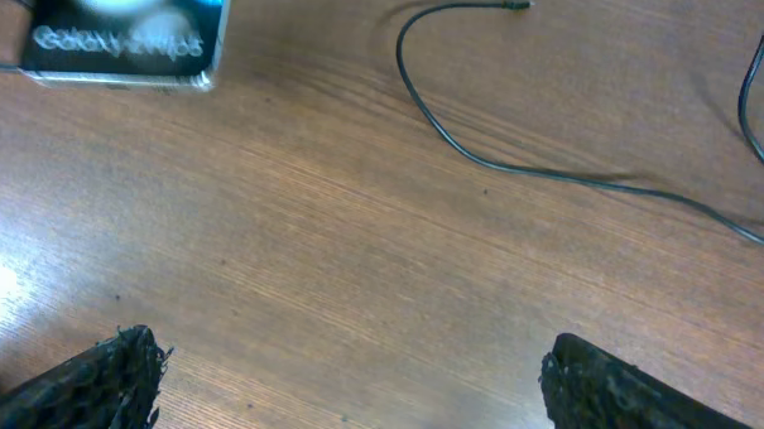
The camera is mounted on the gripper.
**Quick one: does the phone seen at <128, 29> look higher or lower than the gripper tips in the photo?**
In the photo, the phone seen at <128, 29> appears higher than the gripper tips.

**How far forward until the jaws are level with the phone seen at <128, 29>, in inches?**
3 in or so.

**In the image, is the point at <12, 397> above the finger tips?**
No.

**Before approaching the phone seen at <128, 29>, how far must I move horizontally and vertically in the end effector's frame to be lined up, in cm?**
Shift 8 cm to the left and 7 cm up.

